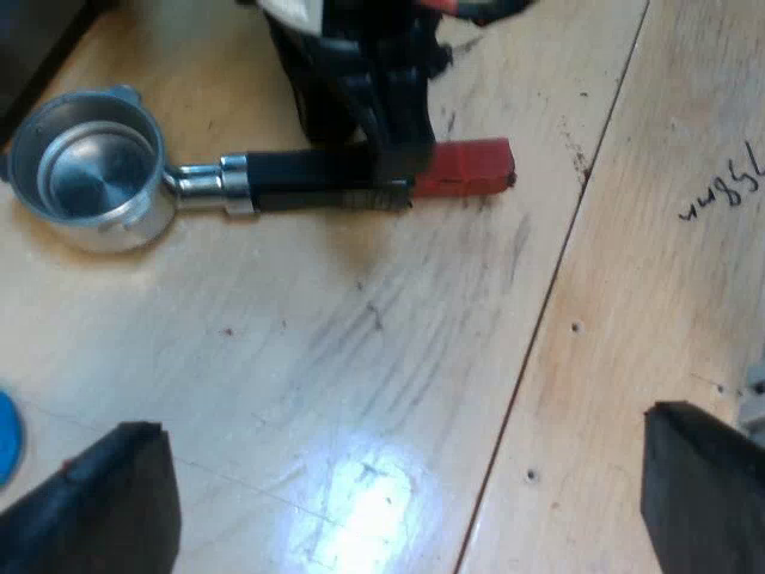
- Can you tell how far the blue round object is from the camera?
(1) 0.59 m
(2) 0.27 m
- 2
